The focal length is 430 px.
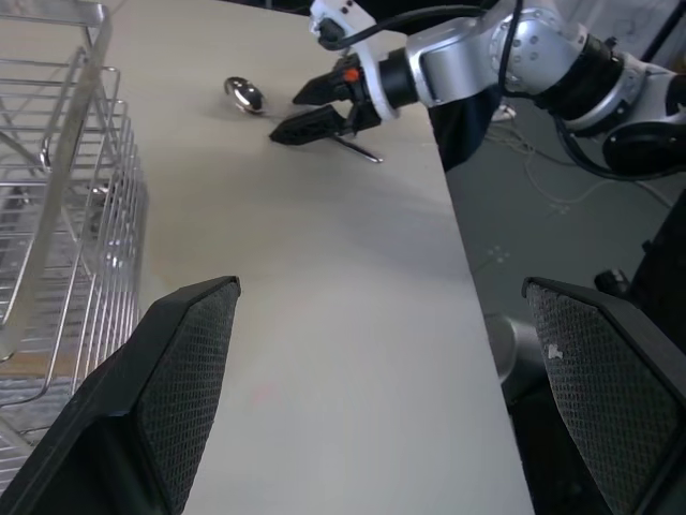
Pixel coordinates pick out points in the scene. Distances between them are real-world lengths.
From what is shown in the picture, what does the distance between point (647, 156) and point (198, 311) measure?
37.1 cm

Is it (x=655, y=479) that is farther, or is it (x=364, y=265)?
(x=364, y=265)

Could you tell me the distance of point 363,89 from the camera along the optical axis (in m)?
0.37

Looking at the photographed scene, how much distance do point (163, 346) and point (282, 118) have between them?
0.40 meters

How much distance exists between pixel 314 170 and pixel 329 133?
38 millimetres

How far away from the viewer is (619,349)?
0.226 feet

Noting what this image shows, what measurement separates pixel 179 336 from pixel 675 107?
1.248 feet

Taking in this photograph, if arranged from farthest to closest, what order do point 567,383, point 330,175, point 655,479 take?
point 330,175, point 567,383, point 655,479

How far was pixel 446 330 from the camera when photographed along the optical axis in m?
0.30

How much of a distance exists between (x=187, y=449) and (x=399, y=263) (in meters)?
0.27

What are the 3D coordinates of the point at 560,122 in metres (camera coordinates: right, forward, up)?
(0.185, 0.357, 0.117)

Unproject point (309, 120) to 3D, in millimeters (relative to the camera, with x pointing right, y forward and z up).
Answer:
(-31, 388, 128)

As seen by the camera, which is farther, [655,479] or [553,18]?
[553,18]

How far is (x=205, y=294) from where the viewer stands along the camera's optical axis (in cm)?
8.4

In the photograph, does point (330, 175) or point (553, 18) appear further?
point (330, 175)

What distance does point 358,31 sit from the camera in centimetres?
33.8

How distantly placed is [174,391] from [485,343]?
0.26m

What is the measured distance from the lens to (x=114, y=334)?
220mm

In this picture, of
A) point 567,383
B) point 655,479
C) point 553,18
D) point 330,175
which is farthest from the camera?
point 330,175

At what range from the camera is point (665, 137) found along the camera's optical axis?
0.31 meters

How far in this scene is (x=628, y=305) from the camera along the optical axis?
0.253ft

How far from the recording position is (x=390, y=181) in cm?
39.7

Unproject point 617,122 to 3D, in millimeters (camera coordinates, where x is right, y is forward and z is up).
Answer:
(218, 331, 109)
